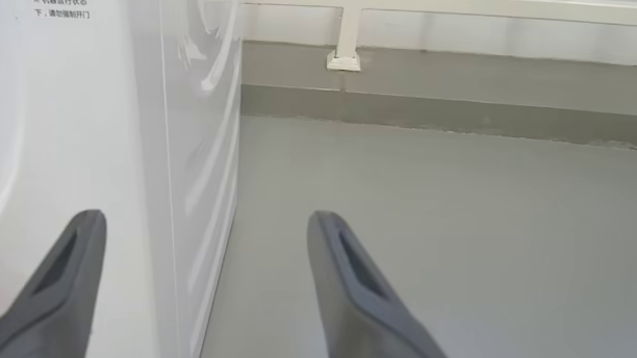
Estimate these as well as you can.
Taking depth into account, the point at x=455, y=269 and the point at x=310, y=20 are fifty-three centimetres apart.
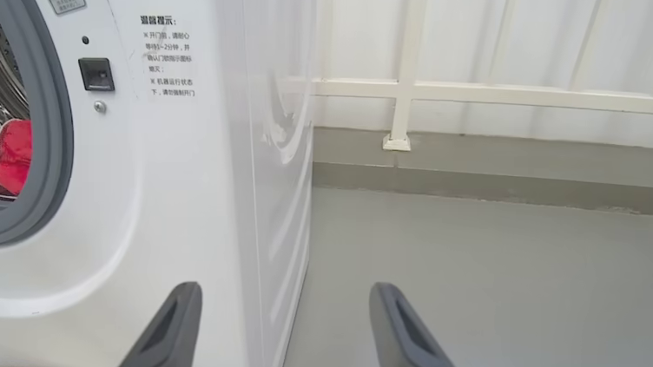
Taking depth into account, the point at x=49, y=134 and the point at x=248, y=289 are nineteen centimetres apart.
